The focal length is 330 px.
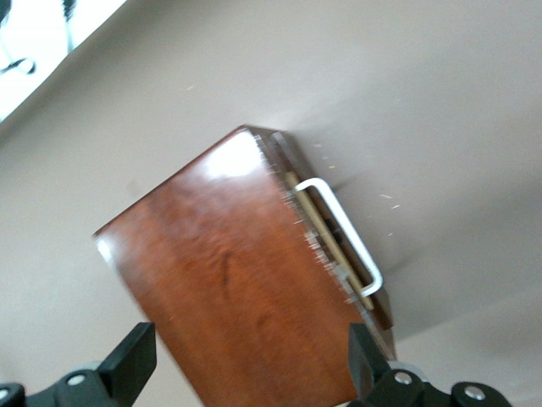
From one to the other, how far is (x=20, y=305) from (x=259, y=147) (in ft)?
2.597

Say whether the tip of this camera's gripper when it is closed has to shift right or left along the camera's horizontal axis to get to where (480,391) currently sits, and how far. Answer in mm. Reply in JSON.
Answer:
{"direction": "right", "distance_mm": 69}

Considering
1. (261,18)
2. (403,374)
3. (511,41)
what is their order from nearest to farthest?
(403,374)
(511,41)
(261,18)

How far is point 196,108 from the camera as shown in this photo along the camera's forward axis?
1.936 ft

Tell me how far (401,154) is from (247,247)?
300mm

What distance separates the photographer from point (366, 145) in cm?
53.1

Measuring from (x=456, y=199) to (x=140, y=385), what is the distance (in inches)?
20.42

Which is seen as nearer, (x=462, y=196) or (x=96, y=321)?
(x=462, y=196)

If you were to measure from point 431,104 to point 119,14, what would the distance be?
56.4 cm

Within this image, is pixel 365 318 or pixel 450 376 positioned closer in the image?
pixel 365 318

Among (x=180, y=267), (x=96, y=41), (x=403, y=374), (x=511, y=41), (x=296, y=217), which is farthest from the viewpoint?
(x=96, y=41)

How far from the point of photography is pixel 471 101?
48.4cm

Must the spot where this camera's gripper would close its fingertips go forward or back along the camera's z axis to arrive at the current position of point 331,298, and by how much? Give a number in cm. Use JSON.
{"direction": "forward", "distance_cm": 20.6}

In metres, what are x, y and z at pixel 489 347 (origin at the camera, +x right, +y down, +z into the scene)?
(0.360, 0.233, 0.542)

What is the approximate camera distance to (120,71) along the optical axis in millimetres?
612

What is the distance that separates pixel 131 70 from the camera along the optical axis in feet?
1.991

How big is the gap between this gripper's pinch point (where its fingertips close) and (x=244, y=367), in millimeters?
292

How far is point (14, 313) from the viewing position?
797mm

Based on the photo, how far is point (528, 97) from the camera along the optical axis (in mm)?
466

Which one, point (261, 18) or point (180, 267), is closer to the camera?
point (180, 267)

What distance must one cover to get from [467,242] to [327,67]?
359 mm

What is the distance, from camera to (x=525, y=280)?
0.511 meters

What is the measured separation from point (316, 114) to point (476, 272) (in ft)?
1.199

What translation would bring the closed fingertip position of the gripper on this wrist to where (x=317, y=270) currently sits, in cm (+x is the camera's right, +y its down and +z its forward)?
(5.9, 0.8, 20.3)

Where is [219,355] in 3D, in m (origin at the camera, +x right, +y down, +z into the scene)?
(-0.070, 0.192, 0.423)

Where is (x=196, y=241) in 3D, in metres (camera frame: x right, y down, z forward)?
(-0.095, 0.042, 0.401)

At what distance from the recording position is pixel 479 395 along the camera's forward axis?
0.091 metres
